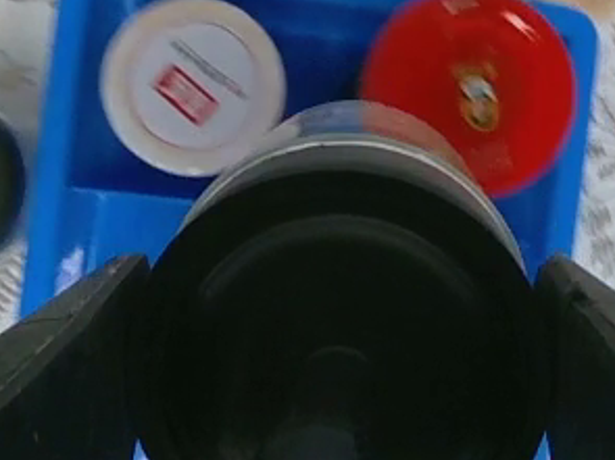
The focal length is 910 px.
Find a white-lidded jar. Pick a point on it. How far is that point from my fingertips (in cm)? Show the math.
Where the fingertips would meet: pixel (341, 269), depth ≈ 14.9 cm
White-lidded jar: pixel (192, 86), depth ≈ 30.6 cm
Forward = object depth − fingertip depth = 30.6 − 14.9 = 15.7 cm
Right of the fingertips ≈ -5.1 cm
Down from the fingertips ≈ -4.3 cm
Distance = √(forward² + right² + down²) = √(15.7² + (-5.1)² + (-4.3)²) = 17.1 cm
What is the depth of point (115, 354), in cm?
12.1
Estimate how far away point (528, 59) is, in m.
0.277
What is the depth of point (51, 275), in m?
0.320
